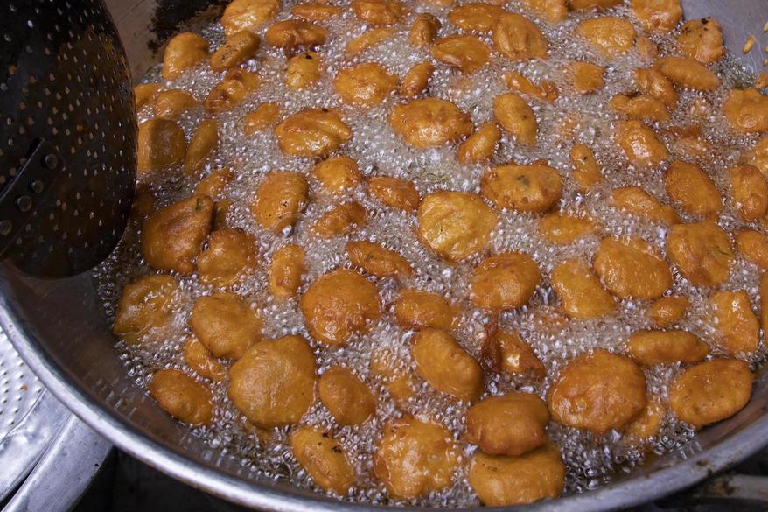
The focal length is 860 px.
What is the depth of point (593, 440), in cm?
57.0
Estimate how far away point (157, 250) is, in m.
0.636
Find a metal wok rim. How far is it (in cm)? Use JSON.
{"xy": [562, 506], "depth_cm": 43.0}
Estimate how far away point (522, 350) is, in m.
0.593
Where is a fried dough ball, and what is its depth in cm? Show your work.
Location: (518, 477)
Edges: (470, 482), (562, 471)
Size in the image = sqrt((562 - 470)^2 + (482 - 471)^2) = 93 px
Physical size: about 5.7 cm
Distance from the camera = focal length * physical size / size in the image = 860 * 5.7 / 93 = 52.7 cm
